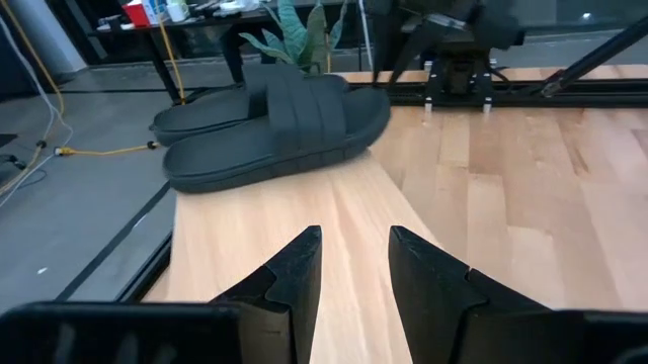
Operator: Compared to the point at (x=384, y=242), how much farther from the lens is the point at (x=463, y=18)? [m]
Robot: I'd say 0.061m.
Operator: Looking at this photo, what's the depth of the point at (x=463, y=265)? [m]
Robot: Estimated at 0.076m.
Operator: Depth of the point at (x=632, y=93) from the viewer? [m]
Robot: The depth is 0.560m.
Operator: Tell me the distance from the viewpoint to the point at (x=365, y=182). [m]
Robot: It's roughly 0.300m from the lens.
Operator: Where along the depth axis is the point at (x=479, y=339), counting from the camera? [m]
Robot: About 0.054m.
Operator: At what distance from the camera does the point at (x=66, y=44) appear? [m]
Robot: Roughly 3.799m from the viewpoint.
